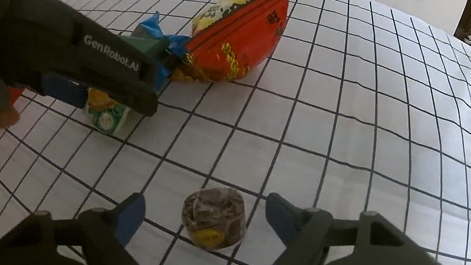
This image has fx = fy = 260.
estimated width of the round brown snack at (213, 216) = 0.032 m
